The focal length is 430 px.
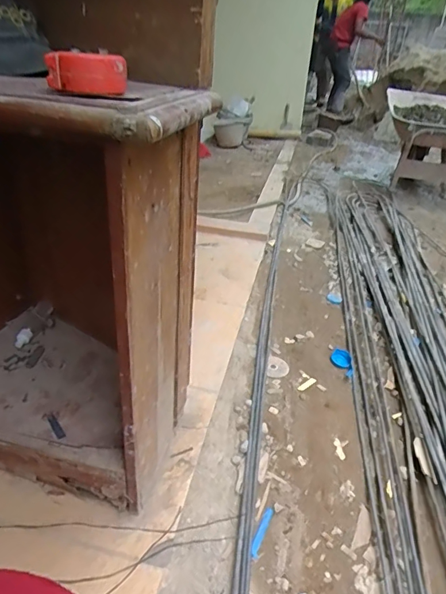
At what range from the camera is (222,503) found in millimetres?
792

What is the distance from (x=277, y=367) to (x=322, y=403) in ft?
0.52

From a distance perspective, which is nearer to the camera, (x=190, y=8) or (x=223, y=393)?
(x=190, y=8)

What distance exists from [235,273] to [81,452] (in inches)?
36.97

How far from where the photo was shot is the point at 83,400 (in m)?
0.81

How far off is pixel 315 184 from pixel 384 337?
1557 mm

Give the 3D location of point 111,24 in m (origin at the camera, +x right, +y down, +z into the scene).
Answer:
(-0.151, -0.368, 0.578)

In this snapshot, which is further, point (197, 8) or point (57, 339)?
point (57, 339)

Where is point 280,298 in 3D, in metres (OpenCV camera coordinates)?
(0.191, 0.005, 1.434)

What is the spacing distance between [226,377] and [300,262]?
0.78 m

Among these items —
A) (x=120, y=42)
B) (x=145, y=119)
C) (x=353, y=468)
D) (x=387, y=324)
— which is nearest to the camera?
(x=145, y=119)

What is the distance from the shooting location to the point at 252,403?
1016 mm

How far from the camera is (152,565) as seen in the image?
657 mm

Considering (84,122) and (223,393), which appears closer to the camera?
(84,122)

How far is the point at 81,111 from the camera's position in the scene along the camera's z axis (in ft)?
1.25

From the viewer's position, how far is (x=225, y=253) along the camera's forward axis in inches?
65.69

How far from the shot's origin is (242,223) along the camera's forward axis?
1.90 m

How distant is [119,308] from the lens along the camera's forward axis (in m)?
0.51

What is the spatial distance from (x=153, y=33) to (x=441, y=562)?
96.6 centimetres

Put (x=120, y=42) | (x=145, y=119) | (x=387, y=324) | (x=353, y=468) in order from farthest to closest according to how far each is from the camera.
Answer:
(x=387, y=324)
(x=353, y=468)
(x=120, y=42)
(x=145, y=119)

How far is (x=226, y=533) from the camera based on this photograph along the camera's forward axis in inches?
29.88

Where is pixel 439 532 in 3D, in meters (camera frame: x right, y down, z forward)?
(0.407, 0.441, 0.803)

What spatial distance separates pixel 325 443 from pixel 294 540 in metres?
0.23
